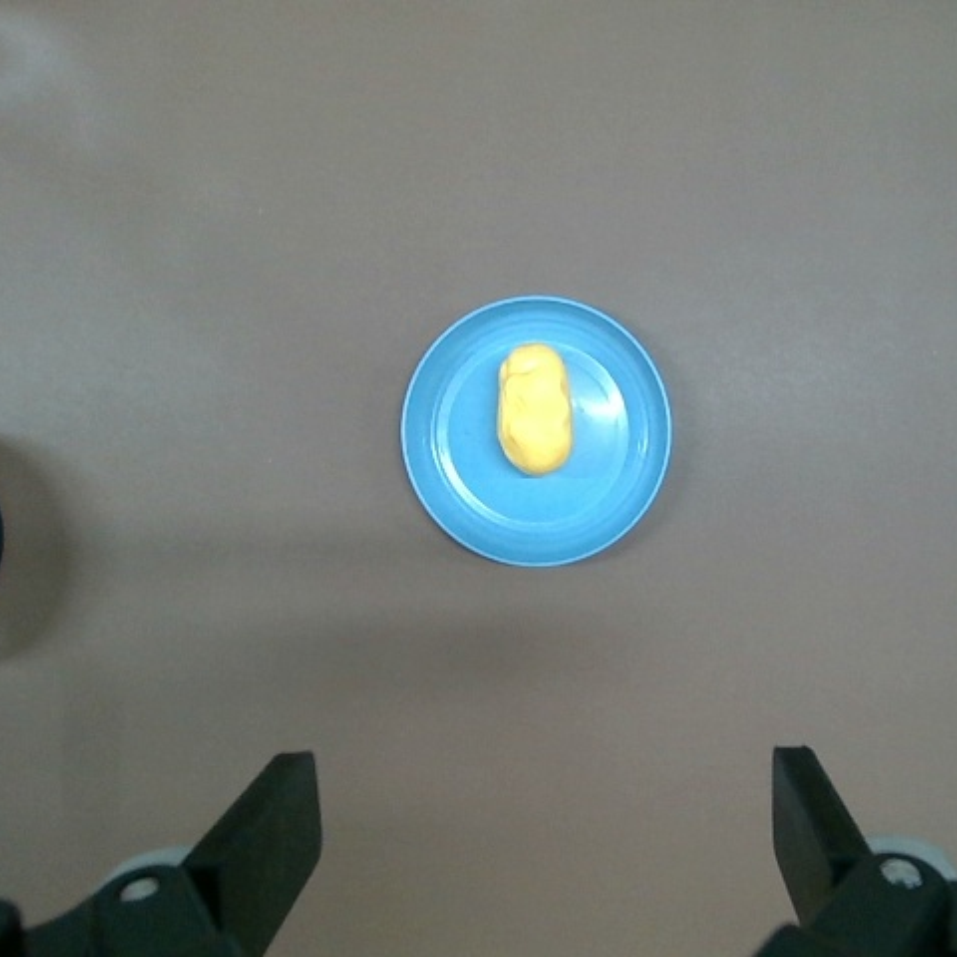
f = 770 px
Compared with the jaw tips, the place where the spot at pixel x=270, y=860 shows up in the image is lower.
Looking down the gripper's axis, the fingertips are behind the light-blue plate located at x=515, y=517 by 418 millimeters.
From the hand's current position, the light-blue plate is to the left.
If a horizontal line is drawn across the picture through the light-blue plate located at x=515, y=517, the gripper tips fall below it.
